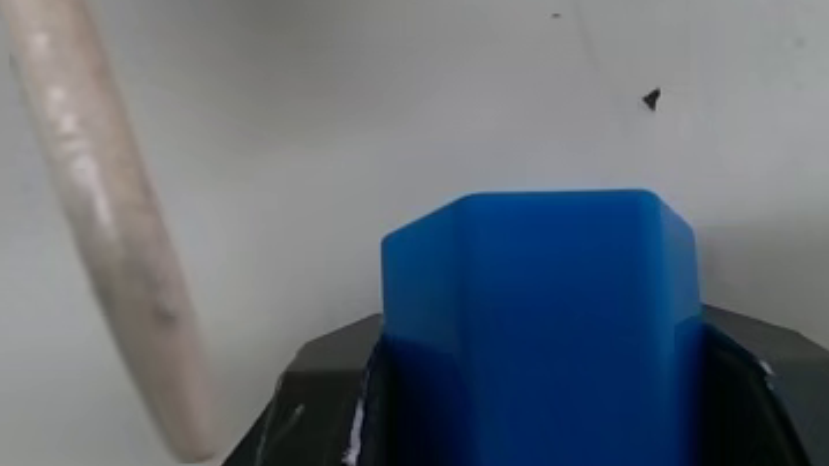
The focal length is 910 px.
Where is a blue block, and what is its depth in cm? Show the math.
Pixel: (543, 361)
Edges: (393, 370), (698, 362)
Apparent size = √((698 - 393)² + (370 - 362)²) = 305 px
True size ≈ 2.8 cm
Distance from the camera = focal length × true size / apparent size = 910 × 2.8 / 305 = 8.4 cm
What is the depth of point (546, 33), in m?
0.106
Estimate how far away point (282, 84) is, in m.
0.107
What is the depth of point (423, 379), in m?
0.082
